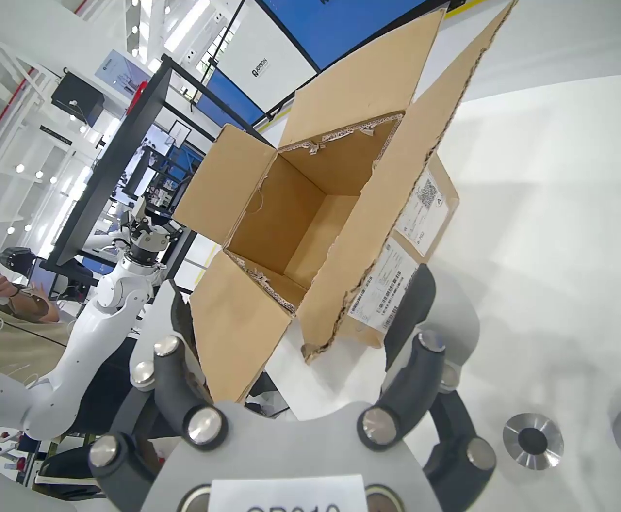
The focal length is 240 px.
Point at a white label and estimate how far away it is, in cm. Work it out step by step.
Pixel: (286, 492)
Edges: (210, 493), (365, 493)
Size in the image = 365 - 210 = 155 px
True size ≈ 3.5 cm
Depth = focal length · true size / size in the image = 240 · 3.5 / 155 = 5.4 cm
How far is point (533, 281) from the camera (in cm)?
21.8
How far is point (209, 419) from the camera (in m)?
0.06
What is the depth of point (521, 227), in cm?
24.1
